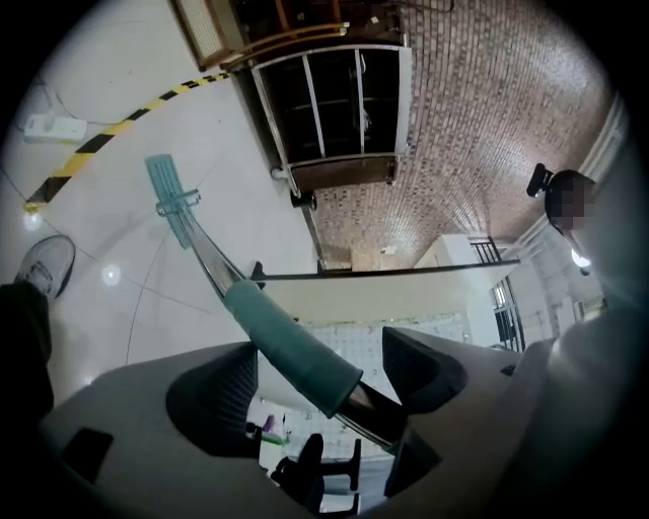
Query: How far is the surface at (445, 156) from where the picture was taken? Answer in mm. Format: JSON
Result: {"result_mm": 1295}
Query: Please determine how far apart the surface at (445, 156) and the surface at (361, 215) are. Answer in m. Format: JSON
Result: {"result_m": 1.385}
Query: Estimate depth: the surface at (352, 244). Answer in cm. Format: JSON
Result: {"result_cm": 299.8}
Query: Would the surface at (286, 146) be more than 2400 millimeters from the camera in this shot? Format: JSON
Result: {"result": false}
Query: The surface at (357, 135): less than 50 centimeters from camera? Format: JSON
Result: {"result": false}
